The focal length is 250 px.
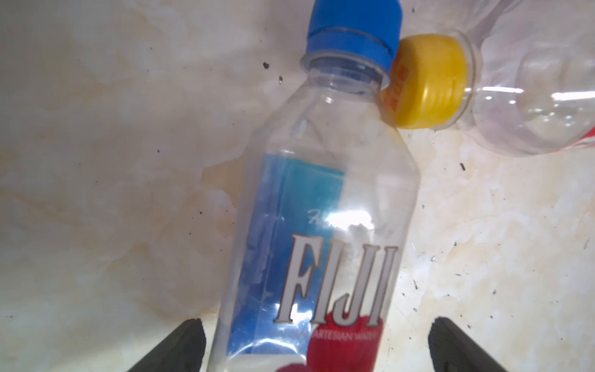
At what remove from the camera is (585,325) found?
0.171 m

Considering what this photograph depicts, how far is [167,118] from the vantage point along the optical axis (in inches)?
4.19

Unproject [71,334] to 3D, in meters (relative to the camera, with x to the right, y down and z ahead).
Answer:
(-0.093, 0.058, 0.110)

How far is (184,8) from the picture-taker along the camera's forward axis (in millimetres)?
103

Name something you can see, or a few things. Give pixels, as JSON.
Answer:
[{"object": "Fiji bottle", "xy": [324, 209]}]

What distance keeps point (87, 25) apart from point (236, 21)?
53mm

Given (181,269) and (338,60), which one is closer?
(338,60)

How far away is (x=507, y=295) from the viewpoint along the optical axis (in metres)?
0.152

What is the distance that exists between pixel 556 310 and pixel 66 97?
297 millimetres

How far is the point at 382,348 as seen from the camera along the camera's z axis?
0.140 meters

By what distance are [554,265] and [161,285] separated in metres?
0.237

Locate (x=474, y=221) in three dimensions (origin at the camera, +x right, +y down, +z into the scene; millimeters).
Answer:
(104, 20, 140)

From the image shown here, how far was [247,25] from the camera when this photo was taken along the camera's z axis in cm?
10.7

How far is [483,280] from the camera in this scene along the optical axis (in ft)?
0.483

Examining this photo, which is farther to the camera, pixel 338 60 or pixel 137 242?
pixel 137 242

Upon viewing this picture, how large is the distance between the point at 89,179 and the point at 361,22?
0.370 ft

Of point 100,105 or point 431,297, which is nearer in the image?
point 100,105

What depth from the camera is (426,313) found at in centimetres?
14.2
